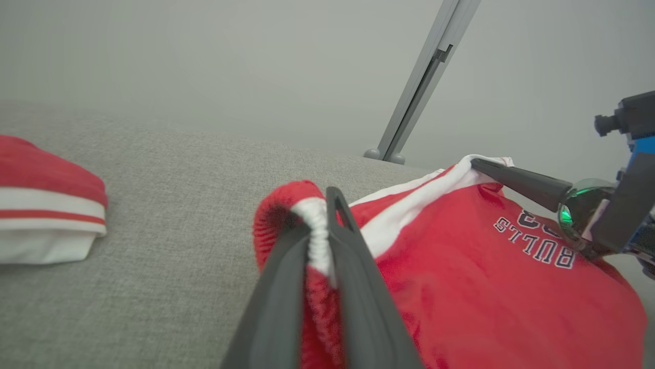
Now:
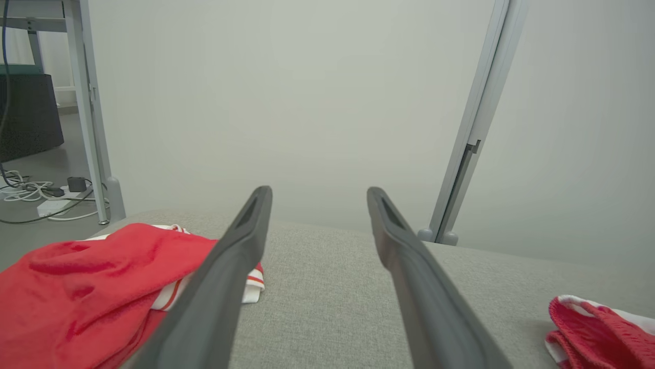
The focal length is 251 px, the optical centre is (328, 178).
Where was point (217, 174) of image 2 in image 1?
[92, 58]
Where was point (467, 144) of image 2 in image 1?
[437, 50]
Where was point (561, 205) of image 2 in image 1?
[511, 132]
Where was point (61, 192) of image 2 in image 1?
out of view
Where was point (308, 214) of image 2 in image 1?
[233, 125]
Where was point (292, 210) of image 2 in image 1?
[211, 119]
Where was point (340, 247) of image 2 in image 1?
[267, 163]
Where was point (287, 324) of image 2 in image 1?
[144, 302]
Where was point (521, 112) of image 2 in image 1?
[505, 14]
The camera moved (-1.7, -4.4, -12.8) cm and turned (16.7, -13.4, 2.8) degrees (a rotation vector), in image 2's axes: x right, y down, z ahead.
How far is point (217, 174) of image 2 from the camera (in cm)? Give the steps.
Same point in image 1: (92, 58)
Lens distortion: too large to triangulate
Estimated depth ≈ 70.9 cm
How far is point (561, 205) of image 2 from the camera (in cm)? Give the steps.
Same point in image 1: (511, 132)
Lens distortion: too large to triangulate
Estimated depth ≈ 63.6 cm
